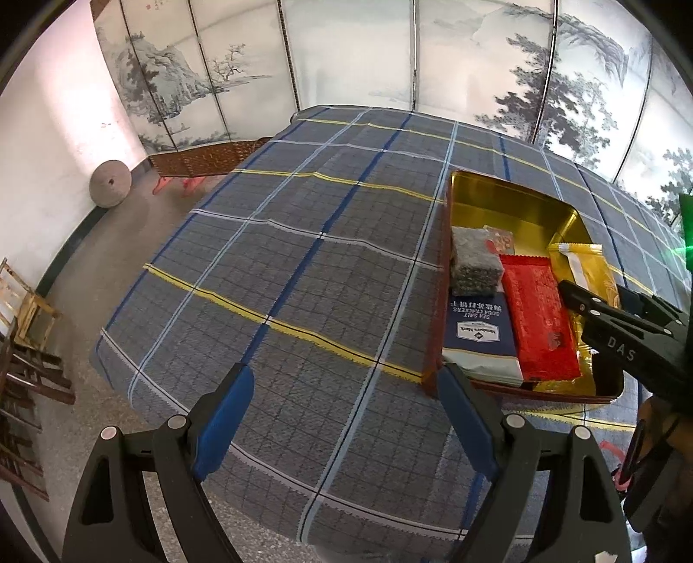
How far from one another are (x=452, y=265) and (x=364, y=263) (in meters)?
0.094

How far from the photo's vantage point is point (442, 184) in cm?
32.5

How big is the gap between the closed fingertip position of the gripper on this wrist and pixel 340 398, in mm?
71

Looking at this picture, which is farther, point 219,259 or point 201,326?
point 219,259

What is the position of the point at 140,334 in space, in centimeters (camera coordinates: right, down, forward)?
(-22.5, 4.4, 22.8)

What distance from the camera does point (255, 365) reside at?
0.206m

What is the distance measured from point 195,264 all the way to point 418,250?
0.250 metres

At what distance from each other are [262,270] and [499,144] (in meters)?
0.503

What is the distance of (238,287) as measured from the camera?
0.252 metres

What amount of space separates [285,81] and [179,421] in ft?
4.107

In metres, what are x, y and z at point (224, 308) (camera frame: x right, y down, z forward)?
(-0.117, 0.013, 0.240)

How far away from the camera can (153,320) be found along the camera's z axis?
0.777 ft

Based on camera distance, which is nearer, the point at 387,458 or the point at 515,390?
the point at 515,390

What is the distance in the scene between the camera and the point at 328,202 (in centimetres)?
31.4

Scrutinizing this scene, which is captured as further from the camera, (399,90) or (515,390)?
(399,90)

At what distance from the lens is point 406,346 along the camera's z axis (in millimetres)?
207

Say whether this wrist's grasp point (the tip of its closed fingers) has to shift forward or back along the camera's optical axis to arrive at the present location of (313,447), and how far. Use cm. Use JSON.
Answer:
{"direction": "forward", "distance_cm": 3.5}

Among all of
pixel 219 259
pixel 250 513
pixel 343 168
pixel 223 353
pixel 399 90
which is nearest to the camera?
pixel 250 513

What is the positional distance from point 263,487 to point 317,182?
351 mm

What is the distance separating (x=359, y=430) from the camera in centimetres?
17.3

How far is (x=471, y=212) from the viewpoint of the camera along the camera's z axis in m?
0.287

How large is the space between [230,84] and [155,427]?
4.617 feet

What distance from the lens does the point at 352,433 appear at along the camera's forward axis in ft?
0.564

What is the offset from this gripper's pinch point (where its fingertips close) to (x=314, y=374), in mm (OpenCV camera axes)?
(-23, 27, 68)

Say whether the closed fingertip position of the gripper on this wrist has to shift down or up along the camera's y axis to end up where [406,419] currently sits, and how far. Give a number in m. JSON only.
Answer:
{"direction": "down", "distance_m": 0.056}

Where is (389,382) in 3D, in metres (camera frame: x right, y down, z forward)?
(0.033, 0.066, 0.192)

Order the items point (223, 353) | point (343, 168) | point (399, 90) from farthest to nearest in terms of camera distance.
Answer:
point (399, 90) → point (343, 168) → point (223, 353)
